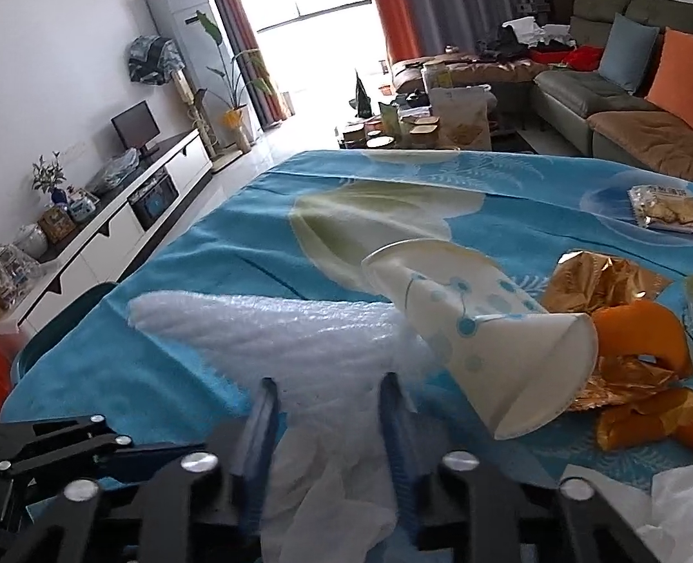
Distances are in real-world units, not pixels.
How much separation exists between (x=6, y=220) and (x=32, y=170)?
0.344 m

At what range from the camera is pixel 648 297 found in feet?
0.457

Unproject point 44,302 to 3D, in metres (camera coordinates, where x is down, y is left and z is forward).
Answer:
(0.081, 1.310, 1.354)

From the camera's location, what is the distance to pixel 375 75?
3559 mm

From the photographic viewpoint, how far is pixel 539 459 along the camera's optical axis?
138 millimetres

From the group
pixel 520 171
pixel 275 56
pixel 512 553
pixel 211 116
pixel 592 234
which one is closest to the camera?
pixel 512 553

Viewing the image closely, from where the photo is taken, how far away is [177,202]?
240.1 centimetres

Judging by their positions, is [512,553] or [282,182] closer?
[512,553]

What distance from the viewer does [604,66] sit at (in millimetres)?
1564

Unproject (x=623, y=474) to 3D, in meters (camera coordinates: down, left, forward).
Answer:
(0.077, -0.115, 0.118)

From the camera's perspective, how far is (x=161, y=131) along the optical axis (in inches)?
108.43

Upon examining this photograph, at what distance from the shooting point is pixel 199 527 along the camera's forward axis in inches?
2.45

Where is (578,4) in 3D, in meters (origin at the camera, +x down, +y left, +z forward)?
(-2.007, -1.706, 1.966)

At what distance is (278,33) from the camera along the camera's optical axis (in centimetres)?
330.9

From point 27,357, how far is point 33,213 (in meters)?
1.787

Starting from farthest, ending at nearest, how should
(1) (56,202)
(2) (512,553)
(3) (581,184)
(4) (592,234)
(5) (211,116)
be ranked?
1. (5) (211,116)
2. (1) (56,202)
3. (3) (581,184)
4. (4) (592,234)
5. (2) (512,553)

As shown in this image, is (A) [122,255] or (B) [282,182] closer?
(B) [282,182]

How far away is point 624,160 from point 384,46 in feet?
8.944

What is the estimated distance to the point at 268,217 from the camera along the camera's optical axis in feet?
1.131

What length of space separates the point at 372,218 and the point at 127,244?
2028mm

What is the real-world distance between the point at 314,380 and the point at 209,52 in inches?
138.83

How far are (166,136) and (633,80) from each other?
3208 millimetres

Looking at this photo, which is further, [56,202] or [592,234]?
[56,202]
